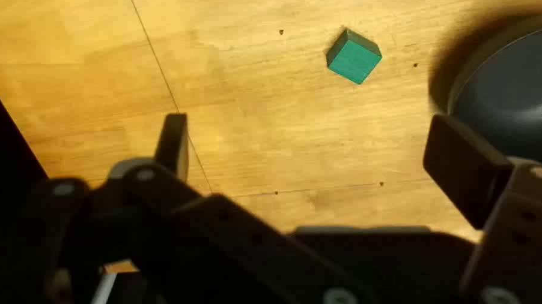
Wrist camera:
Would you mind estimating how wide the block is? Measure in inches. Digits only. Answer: 2.0
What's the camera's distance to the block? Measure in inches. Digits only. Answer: 18.4
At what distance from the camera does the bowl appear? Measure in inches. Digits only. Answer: 18.9
